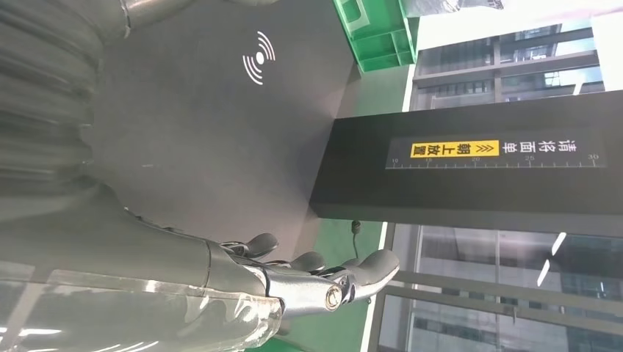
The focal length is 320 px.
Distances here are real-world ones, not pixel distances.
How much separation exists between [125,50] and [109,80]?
1.9cm

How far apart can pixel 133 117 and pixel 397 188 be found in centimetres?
22.2

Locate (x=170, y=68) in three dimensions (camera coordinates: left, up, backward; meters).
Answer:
(0.085, 0.067, -0.189)

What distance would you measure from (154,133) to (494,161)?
0.859 ft

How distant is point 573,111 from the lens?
262mm

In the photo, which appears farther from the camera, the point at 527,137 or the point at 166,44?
the point at 527,137

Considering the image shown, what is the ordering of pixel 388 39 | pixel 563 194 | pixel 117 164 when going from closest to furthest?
pixel 117 164
pixel 563 194
pixel 388 39

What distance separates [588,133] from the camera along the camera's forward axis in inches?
9.72

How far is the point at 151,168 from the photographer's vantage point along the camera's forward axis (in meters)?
0.180

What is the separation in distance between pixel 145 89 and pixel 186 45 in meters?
0.045

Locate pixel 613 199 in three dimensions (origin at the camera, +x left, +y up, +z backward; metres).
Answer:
(-0.211, -0.013, -0.218)

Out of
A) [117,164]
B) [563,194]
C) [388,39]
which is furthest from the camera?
[388,39]

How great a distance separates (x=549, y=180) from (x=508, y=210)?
0.039 meters

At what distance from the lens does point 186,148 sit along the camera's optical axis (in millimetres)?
201

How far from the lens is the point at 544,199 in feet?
0.778

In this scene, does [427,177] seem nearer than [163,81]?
No

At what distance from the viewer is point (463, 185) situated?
0.886 feet

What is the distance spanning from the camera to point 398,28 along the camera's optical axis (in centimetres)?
44.2

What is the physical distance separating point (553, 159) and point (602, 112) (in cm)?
5.6

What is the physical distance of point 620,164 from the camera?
227mm

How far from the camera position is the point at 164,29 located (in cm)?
18.5

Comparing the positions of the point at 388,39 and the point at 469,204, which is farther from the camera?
the point at 388,39

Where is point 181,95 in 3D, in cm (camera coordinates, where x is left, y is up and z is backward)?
(8.1, 5.3, -19.7)
